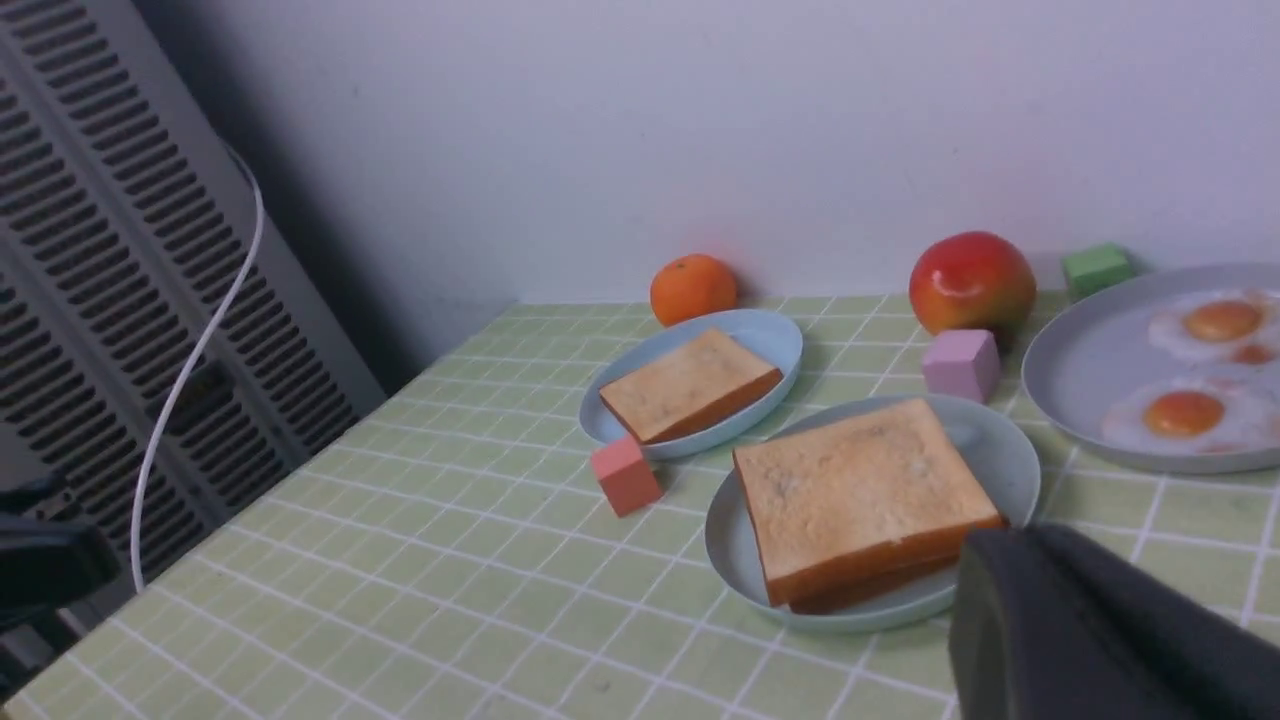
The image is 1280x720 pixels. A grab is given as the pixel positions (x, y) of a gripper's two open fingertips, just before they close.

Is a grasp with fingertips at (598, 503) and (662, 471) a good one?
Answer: Yes

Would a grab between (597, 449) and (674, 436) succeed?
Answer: No

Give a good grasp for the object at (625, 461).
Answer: [[594, 504], [666, 468]]

